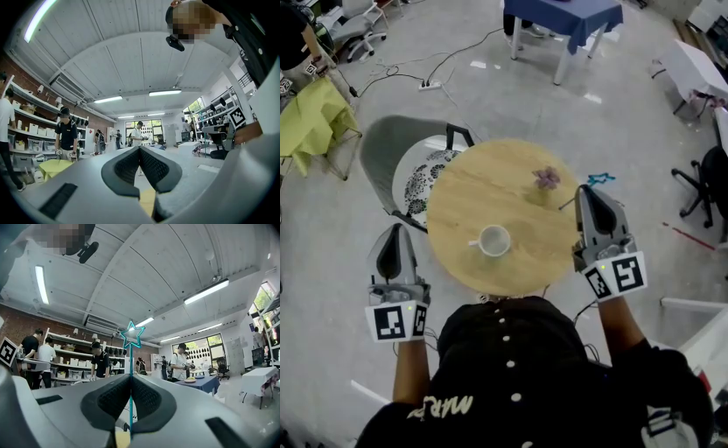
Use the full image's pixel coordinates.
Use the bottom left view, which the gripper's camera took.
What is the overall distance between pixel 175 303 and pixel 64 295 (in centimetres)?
340.9

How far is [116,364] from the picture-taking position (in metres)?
2.895

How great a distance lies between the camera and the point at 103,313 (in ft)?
8.756

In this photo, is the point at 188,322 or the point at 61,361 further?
the point at 188,322

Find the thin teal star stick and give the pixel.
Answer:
[131, 358]

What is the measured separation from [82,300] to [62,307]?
3.461 feet

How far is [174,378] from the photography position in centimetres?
181.0

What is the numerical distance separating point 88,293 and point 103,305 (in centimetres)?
59.8

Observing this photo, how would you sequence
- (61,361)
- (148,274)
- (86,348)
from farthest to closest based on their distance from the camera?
(86,348)
(61,361)
(148,274)

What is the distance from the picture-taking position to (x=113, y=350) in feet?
9.799

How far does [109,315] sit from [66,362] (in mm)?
2433

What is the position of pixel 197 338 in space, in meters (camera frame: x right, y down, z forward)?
(3.858, 0.159, 4.715)

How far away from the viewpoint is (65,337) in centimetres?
186.0

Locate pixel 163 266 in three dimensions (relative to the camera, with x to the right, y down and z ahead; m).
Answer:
(0.512, -1.395, 1.233)

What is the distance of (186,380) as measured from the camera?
1.373 m

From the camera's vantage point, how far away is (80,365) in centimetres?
202.0

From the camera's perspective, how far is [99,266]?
112.5 cm

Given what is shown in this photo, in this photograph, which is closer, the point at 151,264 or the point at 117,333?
the point at 151,264
